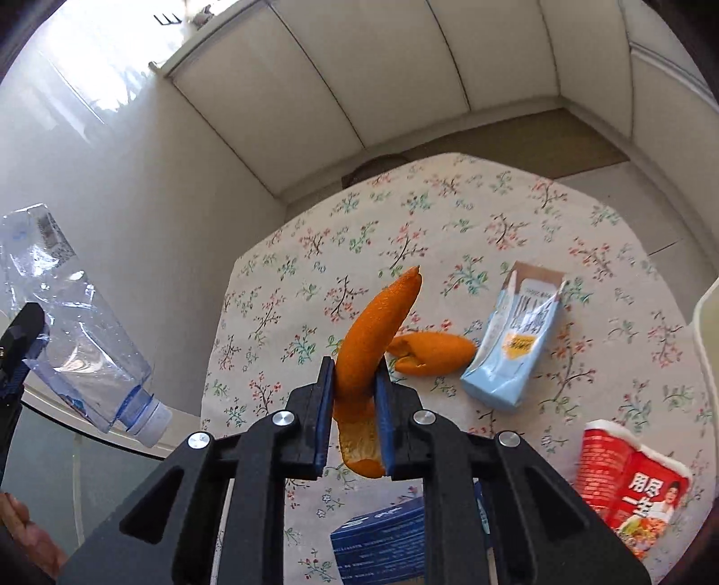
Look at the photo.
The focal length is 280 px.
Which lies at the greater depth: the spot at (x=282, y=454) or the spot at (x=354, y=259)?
spot at (x=354, y=259)
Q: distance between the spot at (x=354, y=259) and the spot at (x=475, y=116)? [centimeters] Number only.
84.0
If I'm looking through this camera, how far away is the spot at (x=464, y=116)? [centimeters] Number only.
76.2
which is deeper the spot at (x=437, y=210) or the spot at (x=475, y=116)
spot at (x=475, y=116)
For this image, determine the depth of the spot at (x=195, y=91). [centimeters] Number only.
59.4
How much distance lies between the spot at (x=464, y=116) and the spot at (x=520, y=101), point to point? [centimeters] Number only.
23.8
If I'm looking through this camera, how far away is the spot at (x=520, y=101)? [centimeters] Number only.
67.2
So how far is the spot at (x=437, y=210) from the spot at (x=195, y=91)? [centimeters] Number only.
87.2
